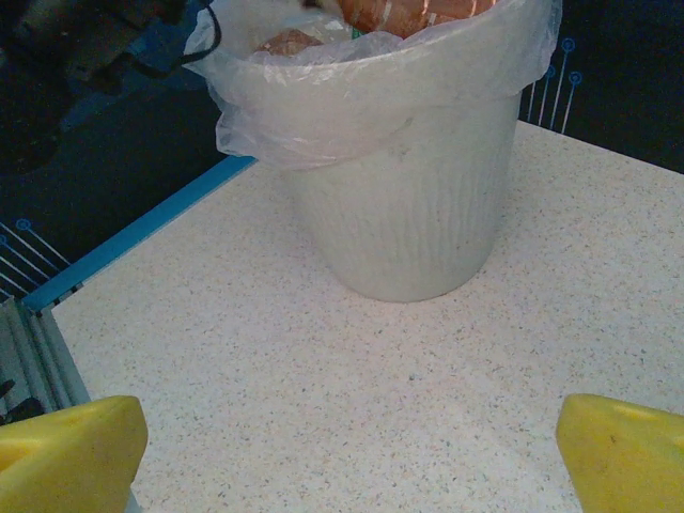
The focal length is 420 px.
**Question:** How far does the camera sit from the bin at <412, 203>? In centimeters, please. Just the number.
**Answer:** 34.6

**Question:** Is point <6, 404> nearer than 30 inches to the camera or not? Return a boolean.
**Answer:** True

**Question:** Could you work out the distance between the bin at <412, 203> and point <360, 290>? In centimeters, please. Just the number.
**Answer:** 17.2

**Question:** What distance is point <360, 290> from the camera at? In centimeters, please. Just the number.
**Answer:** 49.3

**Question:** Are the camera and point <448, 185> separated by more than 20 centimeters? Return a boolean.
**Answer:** True

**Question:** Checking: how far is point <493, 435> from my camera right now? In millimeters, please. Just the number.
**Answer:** 379

